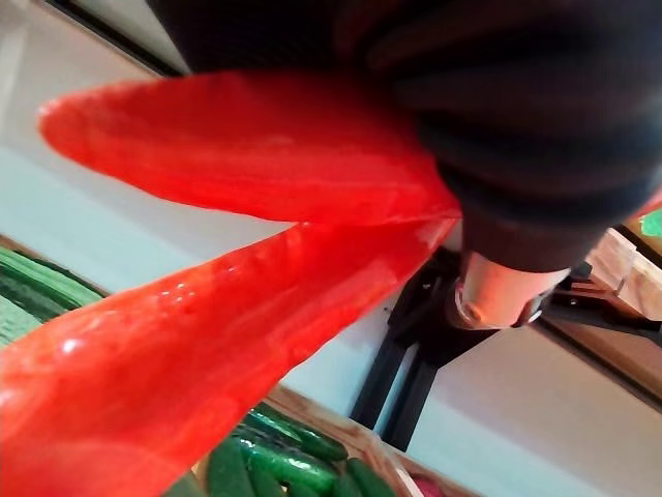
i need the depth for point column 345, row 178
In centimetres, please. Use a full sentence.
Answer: The camera is separated from point column 345, row 178 by 7.1 cm.
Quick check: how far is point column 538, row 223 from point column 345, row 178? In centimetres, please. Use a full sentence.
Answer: From point column 538, row 223 to point column 345, row 178 it is 4.0 cm.
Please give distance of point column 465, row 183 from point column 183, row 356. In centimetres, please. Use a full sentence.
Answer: Measured point to point, point column 465, row 183 and point column 183, row 356 are 8.3 cm apart.
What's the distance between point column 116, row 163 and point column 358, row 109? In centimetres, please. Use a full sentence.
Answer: Measured point to point, point column 116, row 163 and point column 358, row 109 are 5.5 cm apart.
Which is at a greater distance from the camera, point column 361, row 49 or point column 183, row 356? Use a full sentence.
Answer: Checking point column 361, row 49 against point column 183, row 356, the farther from the camera turns out to be point column 183, row 356.
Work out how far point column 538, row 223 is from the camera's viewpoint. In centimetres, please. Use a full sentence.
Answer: The distance between the lens and point column 538, row 223 is 6.2 cm.
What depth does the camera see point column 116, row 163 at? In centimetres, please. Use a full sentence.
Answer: The camera is separated from point column 116, row 163 by 6.9 cm.
